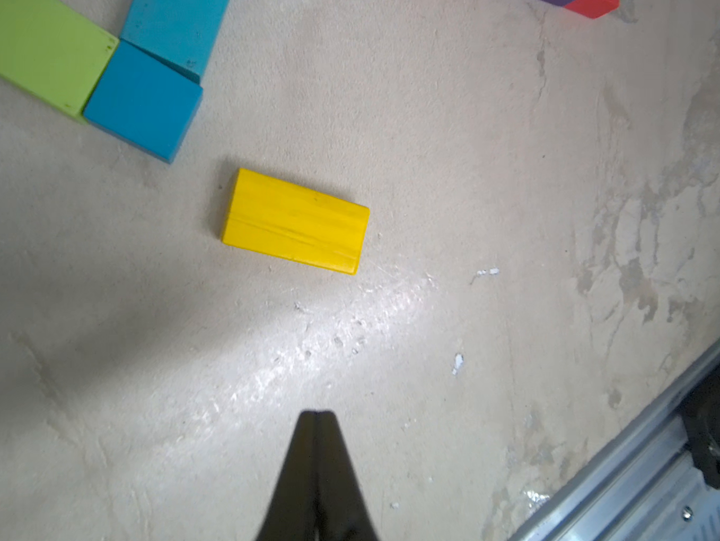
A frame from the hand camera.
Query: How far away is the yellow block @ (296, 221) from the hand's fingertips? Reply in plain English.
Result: The straight-line distance between the gripper tips and the yellow block @ (296, 221) is 7.3 cm.
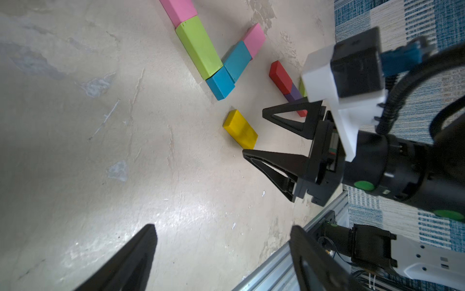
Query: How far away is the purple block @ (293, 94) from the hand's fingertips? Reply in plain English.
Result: The straight-line distance between the gripper tips and the purple block @ (293, 94) is 31.4 cm.
